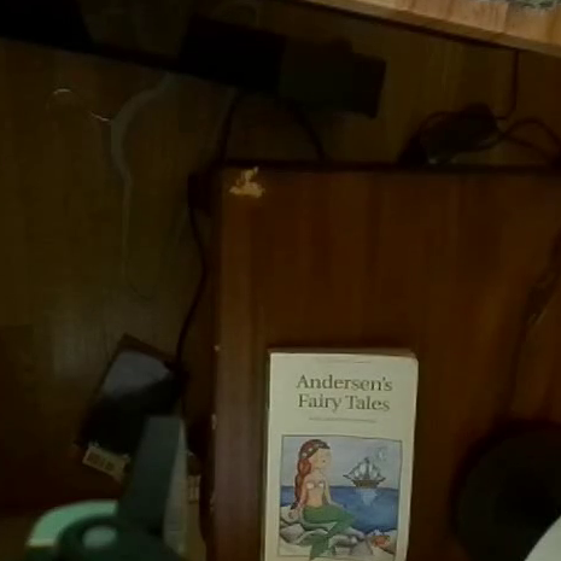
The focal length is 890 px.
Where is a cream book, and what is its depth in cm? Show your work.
Location: (338, 391)
Opposite edges: (265, 462), (412, 469)
Size in the image = sqrt((412 - 265)^2 + (469 - 462)^2) = 147 px
Actual size ≈ 12.7 cm
Distance from the camera = focal length * actual size / size in the image = 890 * 12.7 / 147 = 76.9 cm
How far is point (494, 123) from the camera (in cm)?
126.1
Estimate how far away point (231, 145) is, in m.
1.247
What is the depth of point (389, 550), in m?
0.782
